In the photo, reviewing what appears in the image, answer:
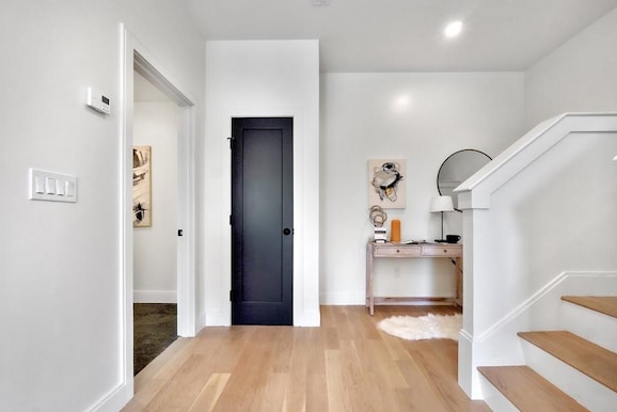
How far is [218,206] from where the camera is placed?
3135 mm

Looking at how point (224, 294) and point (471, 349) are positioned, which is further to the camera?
point (224, 294)

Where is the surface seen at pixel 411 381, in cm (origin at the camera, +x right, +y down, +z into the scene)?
(68, 116, 199)

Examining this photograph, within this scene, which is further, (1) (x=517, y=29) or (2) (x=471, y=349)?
(1) (x=517, y=29)

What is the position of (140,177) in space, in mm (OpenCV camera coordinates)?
(-2260, -378, 4132)

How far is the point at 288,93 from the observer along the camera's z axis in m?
3.14

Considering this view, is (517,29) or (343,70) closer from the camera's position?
(517,29)

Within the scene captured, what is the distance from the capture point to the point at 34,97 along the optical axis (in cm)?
124

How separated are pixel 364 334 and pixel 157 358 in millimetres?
1762

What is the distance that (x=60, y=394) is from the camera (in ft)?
4.38

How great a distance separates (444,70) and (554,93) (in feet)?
4.03

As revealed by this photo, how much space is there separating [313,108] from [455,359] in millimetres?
2551

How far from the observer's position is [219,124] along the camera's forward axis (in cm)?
316

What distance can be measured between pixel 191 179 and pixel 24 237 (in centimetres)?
172

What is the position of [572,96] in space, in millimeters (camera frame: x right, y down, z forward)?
(2804, -1159, 3206)

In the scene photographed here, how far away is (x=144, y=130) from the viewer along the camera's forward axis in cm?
416

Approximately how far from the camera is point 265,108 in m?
3.13

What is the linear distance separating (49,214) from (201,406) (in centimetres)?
130

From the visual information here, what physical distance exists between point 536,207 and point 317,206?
1802 mm

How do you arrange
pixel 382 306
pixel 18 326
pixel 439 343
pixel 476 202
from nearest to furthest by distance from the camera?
pixel 18 326 → pixel 476 202 → pixel 439 343 → pixel 382 306

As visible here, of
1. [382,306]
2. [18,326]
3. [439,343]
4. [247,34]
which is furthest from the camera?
[382,306]

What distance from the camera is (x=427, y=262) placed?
382 cm

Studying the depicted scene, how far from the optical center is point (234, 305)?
10.2 ft
